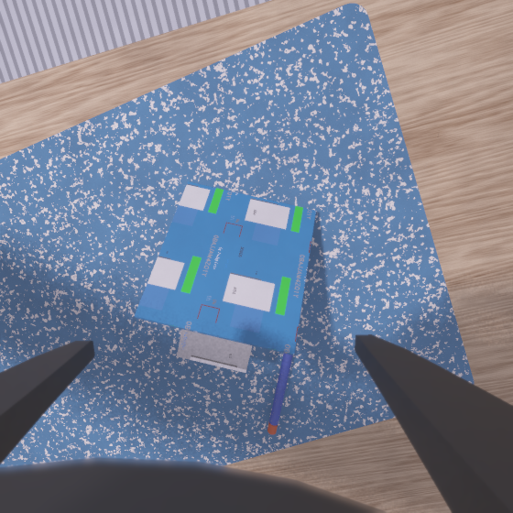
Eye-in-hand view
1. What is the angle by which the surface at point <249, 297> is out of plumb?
around 56 deg
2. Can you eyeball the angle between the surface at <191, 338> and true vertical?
around 90 deg
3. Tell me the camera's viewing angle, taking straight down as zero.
around 10 deg
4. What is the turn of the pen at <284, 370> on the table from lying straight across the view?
around 80 deg
